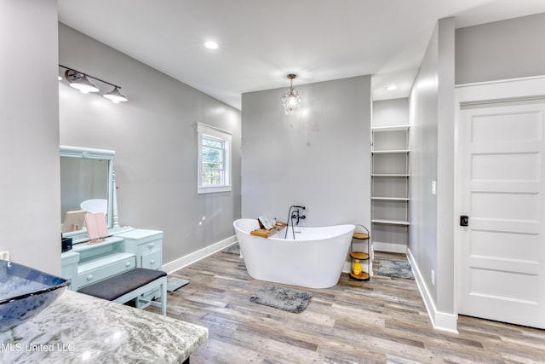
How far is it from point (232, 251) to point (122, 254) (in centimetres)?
231

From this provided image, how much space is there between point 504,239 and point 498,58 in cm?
165

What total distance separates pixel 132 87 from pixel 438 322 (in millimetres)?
4094

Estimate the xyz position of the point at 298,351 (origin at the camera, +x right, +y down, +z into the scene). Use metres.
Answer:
(0.21, 1.34, 1.99)

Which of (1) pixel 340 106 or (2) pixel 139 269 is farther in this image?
(1) pixel 340 106

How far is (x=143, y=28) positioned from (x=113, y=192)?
1712mm

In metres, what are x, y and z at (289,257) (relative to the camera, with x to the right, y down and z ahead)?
(0.22, 0.94, 3.14)

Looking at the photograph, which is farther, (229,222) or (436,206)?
(229,222)

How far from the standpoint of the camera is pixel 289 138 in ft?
13.1

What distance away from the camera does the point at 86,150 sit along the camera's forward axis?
2.49m

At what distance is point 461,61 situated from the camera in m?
2.35

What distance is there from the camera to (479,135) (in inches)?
92.5

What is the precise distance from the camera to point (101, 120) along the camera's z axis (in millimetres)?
2709

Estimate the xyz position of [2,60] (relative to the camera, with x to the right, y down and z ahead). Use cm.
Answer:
(-155, -70, 144)

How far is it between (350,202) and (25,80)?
3.48m

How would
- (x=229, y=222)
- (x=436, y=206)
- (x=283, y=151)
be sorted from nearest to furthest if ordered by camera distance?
(x=436, y=206) → (x=283, y=151) → (x=229, y=222)

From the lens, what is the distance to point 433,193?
249cm

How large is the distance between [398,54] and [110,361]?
358cm

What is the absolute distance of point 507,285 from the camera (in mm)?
2305

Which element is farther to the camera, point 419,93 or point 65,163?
point 419,93

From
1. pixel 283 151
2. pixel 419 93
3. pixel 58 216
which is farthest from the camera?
pixel 283 151

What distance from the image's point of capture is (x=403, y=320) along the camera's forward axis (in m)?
2.41

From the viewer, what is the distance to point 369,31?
2.49m
